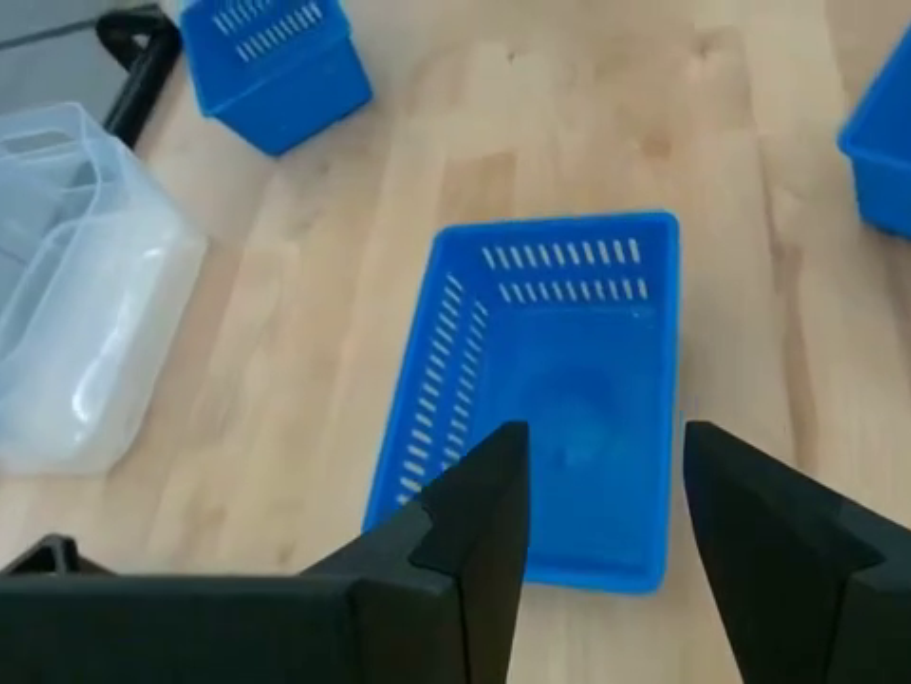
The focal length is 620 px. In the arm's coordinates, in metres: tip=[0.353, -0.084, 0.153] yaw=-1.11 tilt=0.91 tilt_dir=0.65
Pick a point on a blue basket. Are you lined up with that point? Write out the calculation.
Blue basket: at (545, 323)
Spot straight below the gripper: (657, 567)
Error right in the picture ≈ -0.049 m
Error up in the picture ≈ 0.130 m
Picture right, in the arm's axes = (cos(yaw), sin(yaw)) = (cos(-1.11), sin(-1.11)) = (0.445, -0.896)
Picture up, in the arm's axes = (-sin(yaw), cos(yaw)) = (0.896, 0.445)
Move = error right * picture right + error up * picture up = -0.049 * (0.445, -0.896) + 0.130 * (0.896, 0.445) = (0.095, 0.102) m
Goal = tip + move = (0.353, -0.084) + (0.095, 0.102) = (0.448, 0.018) m
Length of the move = sqrt(0.095^2 + 0.102^2) = 0.139 m
Lined up (within 0.02 m)? 0.139 >= 0.02, so no
